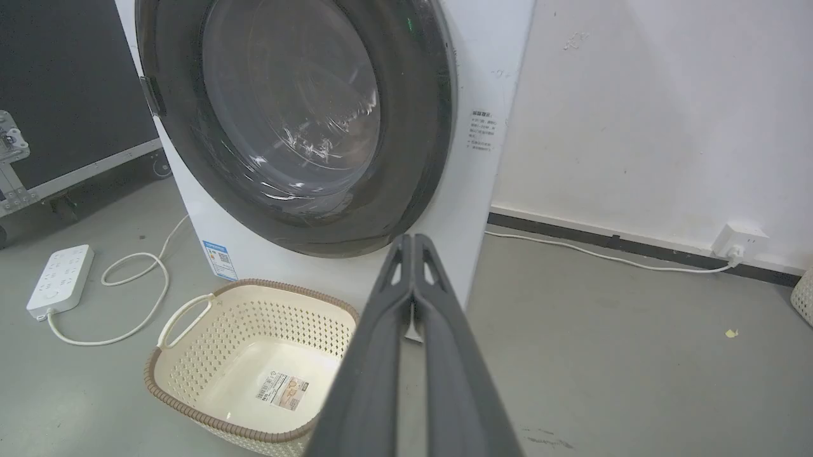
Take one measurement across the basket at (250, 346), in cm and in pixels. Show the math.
True size ≈ 25.4 cm
Edges: (214, 433), (277, 283)
Size in pixels = √((277 - 214)² + (433 - 283)²) = 163 px
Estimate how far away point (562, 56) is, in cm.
74.3
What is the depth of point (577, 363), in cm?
63.9
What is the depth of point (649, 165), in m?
0.803
